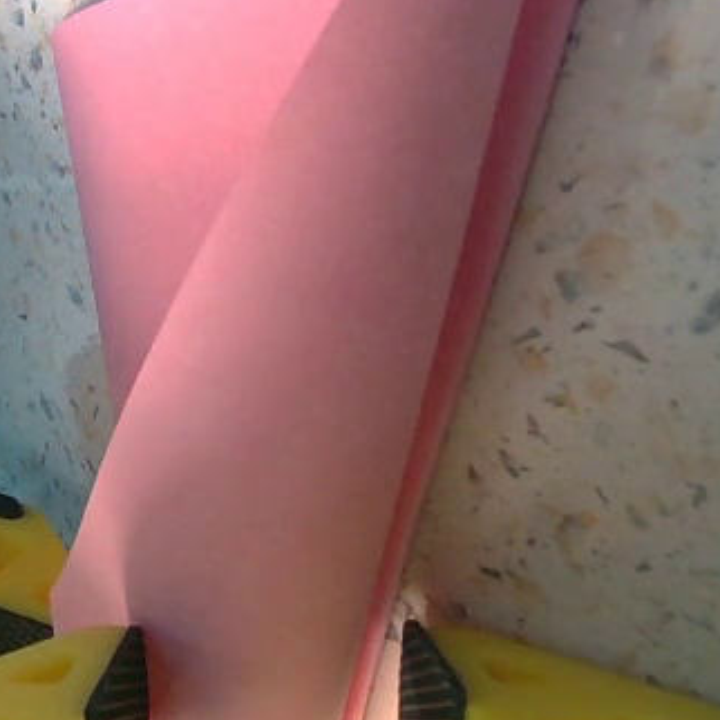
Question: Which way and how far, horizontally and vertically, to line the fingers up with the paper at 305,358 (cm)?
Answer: 0.3 centimeters to the right, 3.5 centimeters up

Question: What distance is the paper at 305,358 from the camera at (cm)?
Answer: 8.1 centimeters

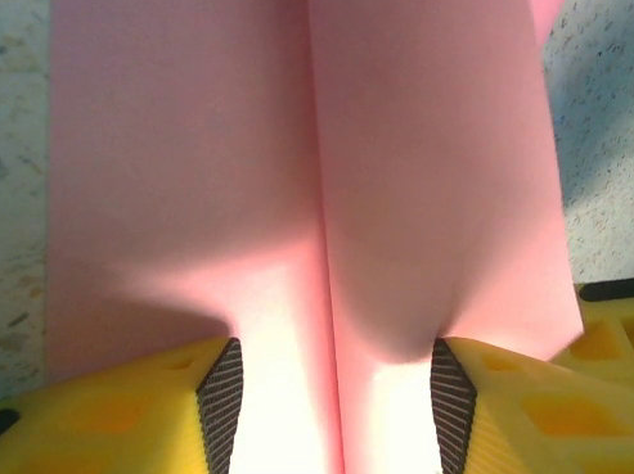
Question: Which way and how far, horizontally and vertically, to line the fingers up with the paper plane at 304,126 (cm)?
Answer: 0.5 centimeters to the left, 4.4 centimeters up

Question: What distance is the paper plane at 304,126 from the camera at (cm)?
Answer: 7.9 centimeters

